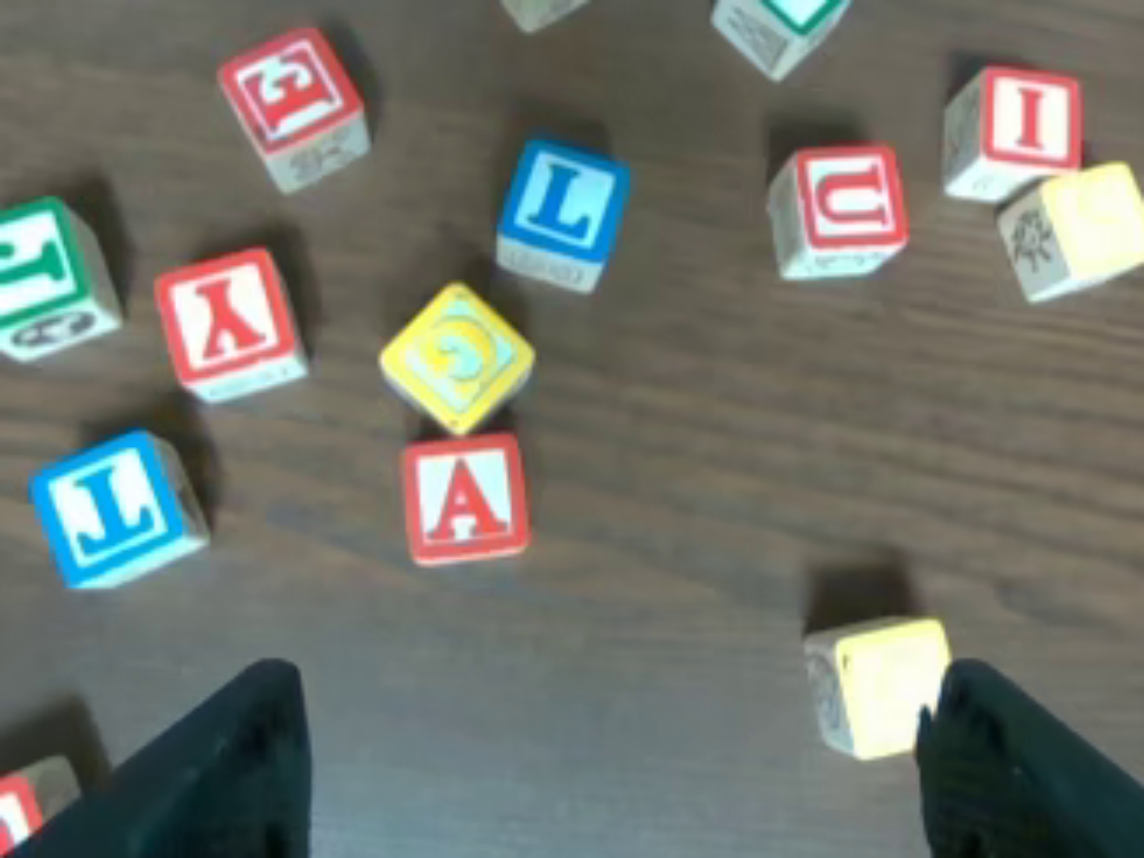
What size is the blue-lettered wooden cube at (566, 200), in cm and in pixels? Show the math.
Actual size ≈ 3.6 cm
Endpoints: (543, 277), (581, 153)
Size in pixels = √((581 - 543)² + (277 - 153)²) = 130 px
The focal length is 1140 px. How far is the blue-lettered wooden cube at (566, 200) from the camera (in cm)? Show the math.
Distance = focal length × actual size / size in pixels = 1140 × 3.6 / 130 = 31.6 cm
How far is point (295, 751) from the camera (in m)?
0.093
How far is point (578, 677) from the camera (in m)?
0.312
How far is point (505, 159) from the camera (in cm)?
34.3
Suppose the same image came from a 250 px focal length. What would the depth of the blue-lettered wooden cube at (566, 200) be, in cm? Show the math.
Distance = focal length × actual size / size in pixels = 250 × 3.6 / 130 = 6.9 cm
